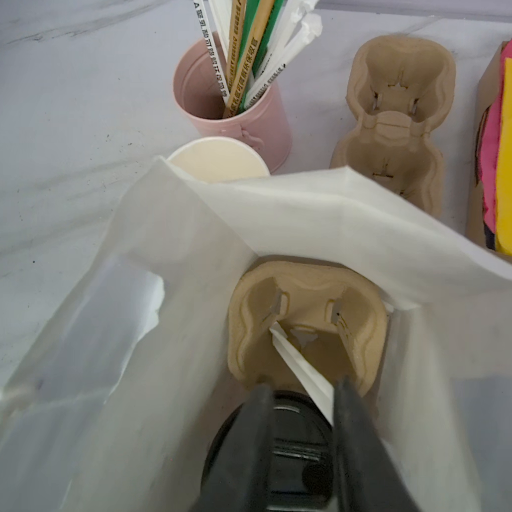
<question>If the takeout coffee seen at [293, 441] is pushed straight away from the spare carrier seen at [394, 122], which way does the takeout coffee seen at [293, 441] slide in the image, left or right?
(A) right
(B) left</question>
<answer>(B) left</answer>
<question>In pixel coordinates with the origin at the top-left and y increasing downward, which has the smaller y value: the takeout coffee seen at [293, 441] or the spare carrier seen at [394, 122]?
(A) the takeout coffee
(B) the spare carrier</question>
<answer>(B) the spare carrier</answer>
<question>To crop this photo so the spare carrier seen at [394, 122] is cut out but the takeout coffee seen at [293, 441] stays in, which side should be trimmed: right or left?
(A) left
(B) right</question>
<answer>(B) right</answer>
